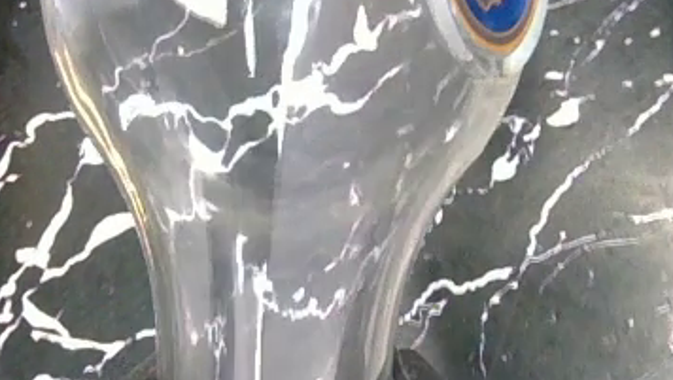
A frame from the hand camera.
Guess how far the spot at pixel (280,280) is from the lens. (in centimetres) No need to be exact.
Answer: 11 cm
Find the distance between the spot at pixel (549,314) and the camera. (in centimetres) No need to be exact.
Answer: 22 cm
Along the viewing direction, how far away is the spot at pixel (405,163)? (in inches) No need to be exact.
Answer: 5 in
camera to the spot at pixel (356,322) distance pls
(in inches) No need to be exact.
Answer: 5 in
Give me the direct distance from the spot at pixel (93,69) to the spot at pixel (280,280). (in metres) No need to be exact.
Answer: 0.04 m
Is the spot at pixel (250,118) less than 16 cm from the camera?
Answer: yep
